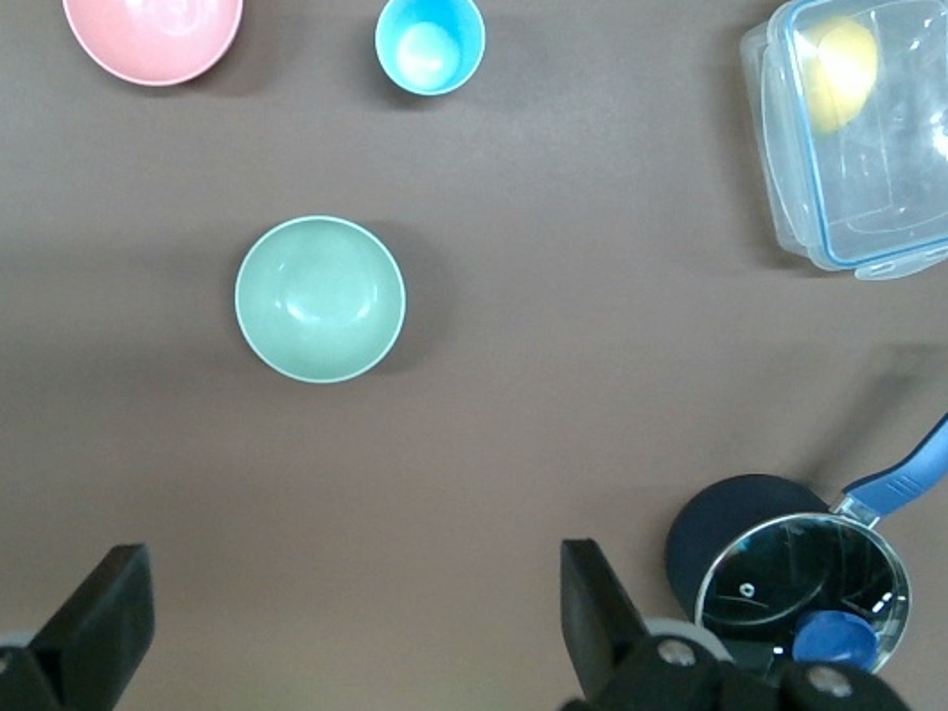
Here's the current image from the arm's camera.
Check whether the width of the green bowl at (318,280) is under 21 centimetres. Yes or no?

Yes

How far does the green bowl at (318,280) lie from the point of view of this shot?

0.589 metres

